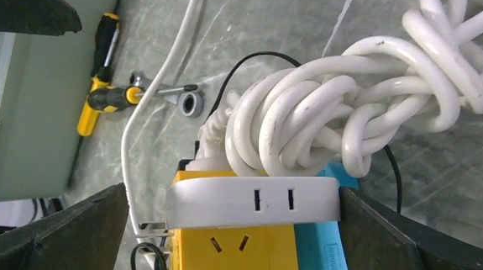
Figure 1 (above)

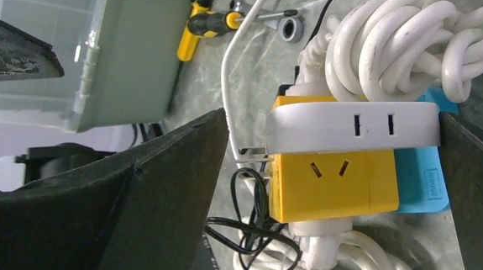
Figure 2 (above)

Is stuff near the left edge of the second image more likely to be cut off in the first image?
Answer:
Yes
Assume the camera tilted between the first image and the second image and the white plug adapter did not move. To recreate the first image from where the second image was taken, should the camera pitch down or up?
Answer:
Up
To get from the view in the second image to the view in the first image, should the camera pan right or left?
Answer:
Right
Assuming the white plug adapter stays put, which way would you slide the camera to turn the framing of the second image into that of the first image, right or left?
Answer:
Right
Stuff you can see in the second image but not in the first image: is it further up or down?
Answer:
Down
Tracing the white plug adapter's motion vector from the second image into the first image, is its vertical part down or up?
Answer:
Down
